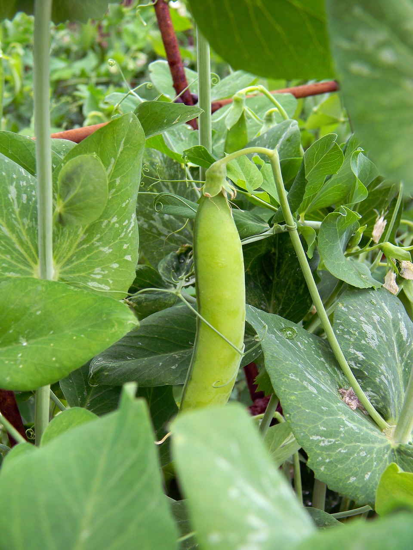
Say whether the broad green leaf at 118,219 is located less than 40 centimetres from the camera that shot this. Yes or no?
yes

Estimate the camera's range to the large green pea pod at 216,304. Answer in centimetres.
23.8 centimetres

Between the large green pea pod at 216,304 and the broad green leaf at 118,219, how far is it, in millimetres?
47 millimetres

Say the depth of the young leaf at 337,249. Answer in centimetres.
27.9 centimetres

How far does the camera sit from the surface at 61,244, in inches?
9.8 inches

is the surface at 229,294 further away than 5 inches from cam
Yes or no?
yes

